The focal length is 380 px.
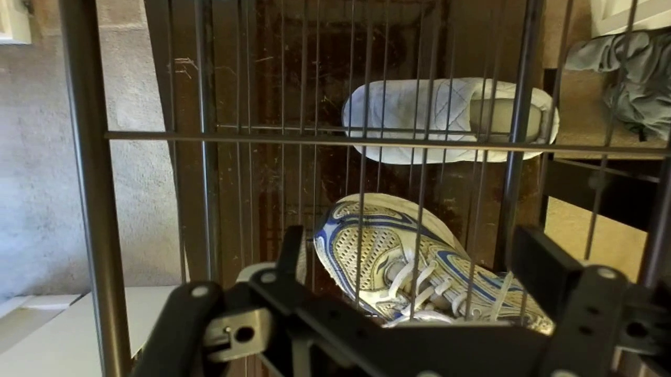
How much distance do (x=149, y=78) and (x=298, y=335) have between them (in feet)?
4.29

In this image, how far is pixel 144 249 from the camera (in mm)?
1326

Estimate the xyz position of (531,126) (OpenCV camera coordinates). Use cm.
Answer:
(23.3, -7.7, 46.5)

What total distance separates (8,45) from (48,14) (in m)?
0.16

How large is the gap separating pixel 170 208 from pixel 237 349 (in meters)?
1.30

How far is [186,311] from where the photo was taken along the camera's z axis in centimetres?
9.8

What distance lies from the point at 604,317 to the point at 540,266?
0.164ft

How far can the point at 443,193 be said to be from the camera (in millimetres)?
509

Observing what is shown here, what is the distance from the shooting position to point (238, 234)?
1.693 ft

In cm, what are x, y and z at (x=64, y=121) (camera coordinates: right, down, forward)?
(-87.3, -22.3, 122.7)

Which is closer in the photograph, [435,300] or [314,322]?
[314,322]

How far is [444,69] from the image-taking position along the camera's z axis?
1.533 ft

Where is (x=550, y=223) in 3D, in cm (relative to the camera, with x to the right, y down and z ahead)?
(72.4, 11.3, 131.6)

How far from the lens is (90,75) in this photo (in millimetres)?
168

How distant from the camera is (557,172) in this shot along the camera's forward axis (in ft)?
3.53

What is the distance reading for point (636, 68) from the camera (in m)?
1.20

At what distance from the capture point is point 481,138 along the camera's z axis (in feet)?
1.49

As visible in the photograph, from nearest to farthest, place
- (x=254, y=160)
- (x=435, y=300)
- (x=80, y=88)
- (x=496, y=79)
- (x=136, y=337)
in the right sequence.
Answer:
(x=80, y=88)
(x=435, y=300)
(x=496, y=79)
(x=254, y=160)
(x=136, y=337)

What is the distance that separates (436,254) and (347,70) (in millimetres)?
265

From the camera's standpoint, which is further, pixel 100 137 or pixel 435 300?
pixel 435 300

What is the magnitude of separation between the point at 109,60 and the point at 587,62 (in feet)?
4.87

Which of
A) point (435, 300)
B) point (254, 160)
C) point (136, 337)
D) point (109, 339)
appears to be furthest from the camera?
point (136, 337)

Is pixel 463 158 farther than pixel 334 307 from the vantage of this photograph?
Yes
